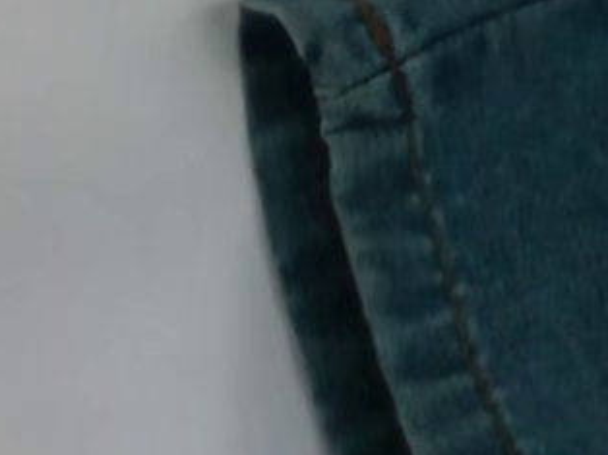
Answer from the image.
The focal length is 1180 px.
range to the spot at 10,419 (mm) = 215
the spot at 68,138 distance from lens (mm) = 226
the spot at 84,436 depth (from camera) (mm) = 214
